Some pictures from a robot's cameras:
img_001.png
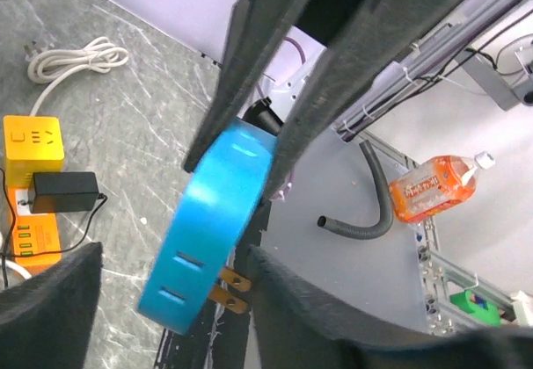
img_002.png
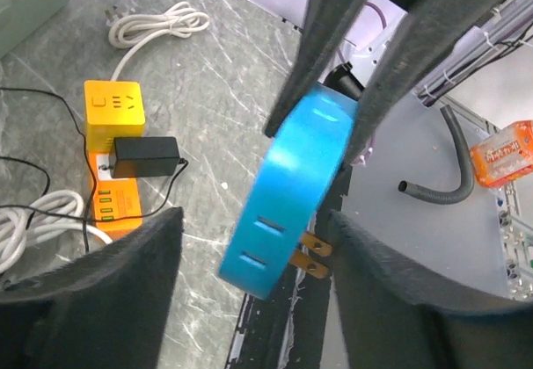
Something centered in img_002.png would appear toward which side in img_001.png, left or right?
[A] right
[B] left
B
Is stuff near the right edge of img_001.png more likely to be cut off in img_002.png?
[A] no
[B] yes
B
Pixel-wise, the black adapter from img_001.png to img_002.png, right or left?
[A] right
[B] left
A
